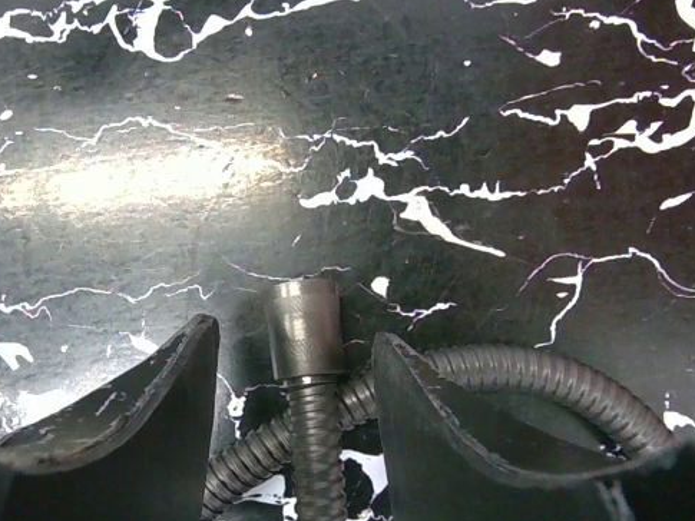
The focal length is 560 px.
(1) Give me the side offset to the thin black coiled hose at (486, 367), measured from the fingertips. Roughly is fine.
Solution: From here, 55 millimeters to the right.
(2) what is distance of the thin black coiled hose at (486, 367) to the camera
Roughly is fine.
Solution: I'd estimate 156 millimeters.
